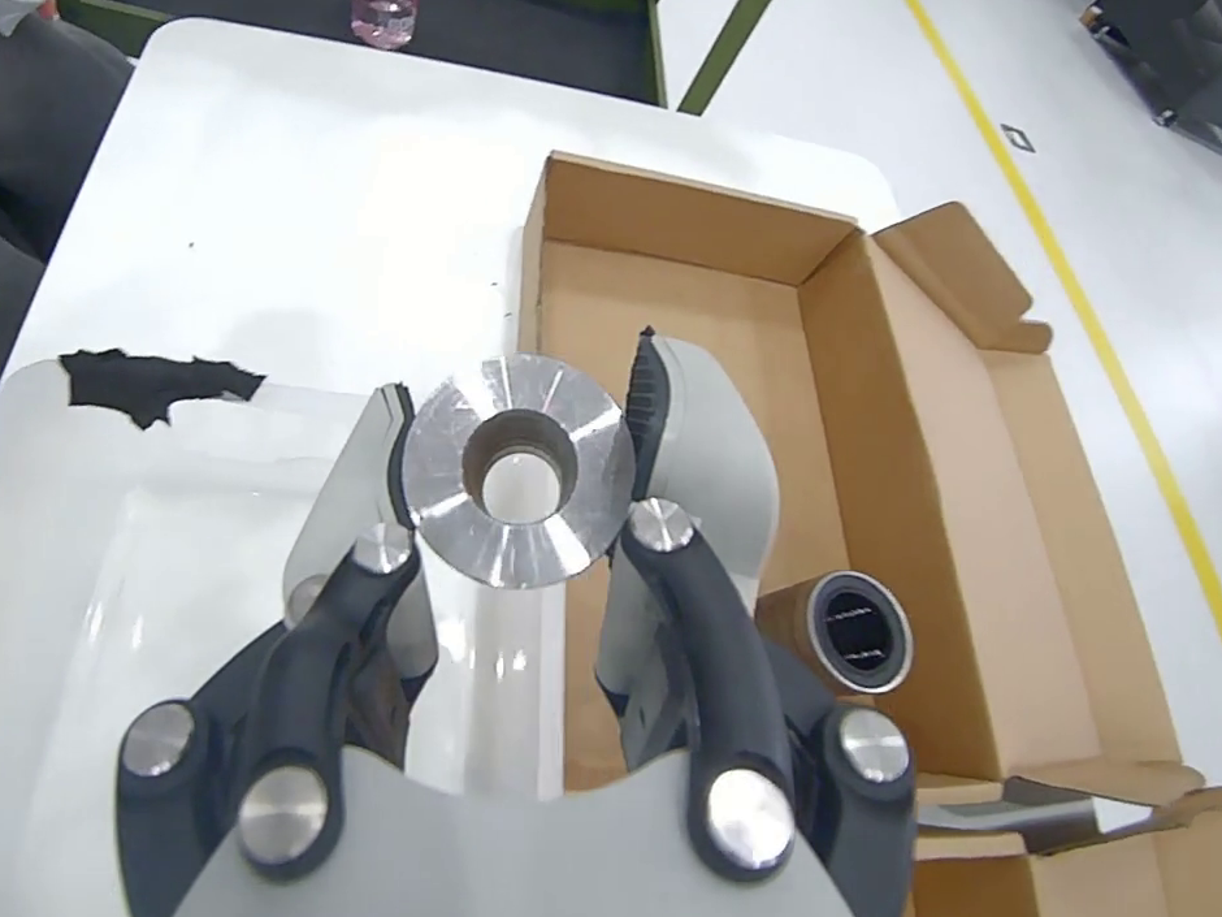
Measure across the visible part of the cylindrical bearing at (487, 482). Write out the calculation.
Actual span ≈ 4.1 cm
Endpoints: (409, 509), (628, 436)
Span in pixels = √((628 − 409)² + (509 − 436)²) = 231 px
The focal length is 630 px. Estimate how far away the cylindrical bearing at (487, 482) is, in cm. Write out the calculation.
Depth = focal length × actual span / span in pixels = 630 × 4.1 / 231 = 11.2 cm
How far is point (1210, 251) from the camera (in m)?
2.116
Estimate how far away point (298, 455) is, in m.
0.266
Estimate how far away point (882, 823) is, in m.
0.063
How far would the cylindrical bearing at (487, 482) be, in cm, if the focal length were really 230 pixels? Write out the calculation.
Depth = focal length × actual span / span in pixels = 230 × 4.1 / 231 = 4.1 cm
